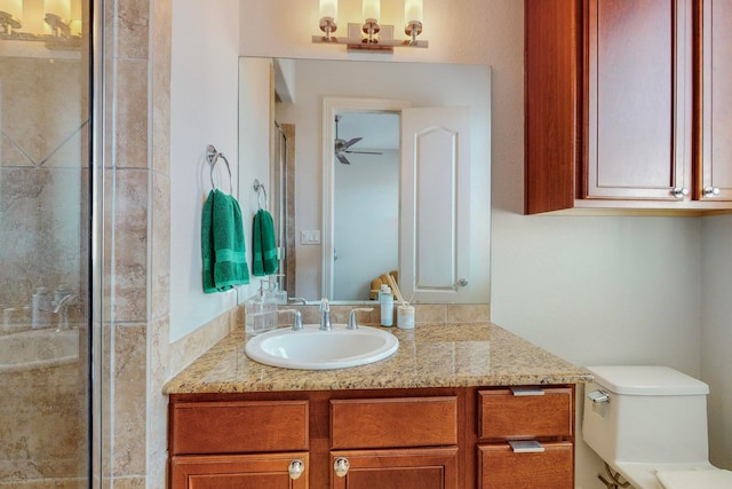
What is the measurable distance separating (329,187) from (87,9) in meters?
0.92

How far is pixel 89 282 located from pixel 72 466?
45 cm

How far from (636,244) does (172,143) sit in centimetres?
189

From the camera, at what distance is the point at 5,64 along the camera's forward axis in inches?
33.5

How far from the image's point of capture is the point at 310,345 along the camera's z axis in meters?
1.32

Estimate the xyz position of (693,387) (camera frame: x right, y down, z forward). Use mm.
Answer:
(1280, 559, 1391)

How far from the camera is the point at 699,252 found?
1.63m

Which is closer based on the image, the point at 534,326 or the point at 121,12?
the point at 121,12

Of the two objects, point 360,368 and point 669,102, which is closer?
point 360,368

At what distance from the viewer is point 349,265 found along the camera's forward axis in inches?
61.3

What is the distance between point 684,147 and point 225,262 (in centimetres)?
160

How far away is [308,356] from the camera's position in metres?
1.30

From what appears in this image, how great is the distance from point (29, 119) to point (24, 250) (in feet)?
1.06

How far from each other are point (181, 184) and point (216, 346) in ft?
1.84

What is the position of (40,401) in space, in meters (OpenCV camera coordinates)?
(-0.81, 0.39, 0.88)

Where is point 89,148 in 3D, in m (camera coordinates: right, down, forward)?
(-0.67, -0.23, 0.86)

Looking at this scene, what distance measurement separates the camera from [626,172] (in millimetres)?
1228

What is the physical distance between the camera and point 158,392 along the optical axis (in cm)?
88

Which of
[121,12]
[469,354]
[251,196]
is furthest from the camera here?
[251,196]

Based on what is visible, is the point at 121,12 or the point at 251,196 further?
the point at 251,196

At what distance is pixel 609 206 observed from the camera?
124cm

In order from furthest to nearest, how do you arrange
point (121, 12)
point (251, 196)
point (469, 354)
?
point (251, 196) > point (469, 354) > point (121, 12)

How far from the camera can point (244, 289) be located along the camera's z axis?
1521 millimetres
